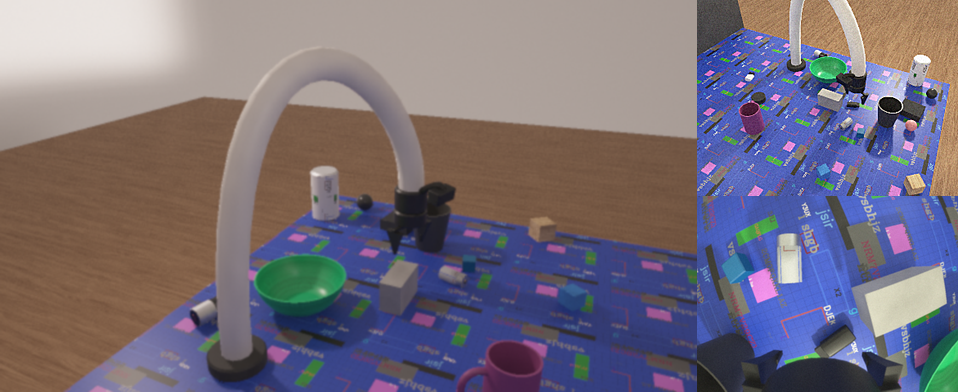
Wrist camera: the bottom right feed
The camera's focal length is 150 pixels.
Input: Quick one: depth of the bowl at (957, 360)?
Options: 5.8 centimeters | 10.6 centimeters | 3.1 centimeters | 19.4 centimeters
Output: 19.4 centimeters
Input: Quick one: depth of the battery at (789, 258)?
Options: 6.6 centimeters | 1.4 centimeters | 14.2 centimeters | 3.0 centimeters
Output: 14.2 centimeters
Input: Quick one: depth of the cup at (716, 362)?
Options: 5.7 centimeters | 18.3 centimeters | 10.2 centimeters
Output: 10.2 centimeters
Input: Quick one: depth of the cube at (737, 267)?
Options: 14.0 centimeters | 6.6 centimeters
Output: 14.0 centimeters
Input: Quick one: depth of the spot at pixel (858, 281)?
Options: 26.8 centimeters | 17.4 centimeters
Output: 17.4 centimeters
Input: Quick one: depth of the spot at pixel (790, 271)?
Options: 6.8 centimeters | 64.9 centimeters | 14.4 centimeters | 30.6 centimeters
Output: 14.4 centimeters
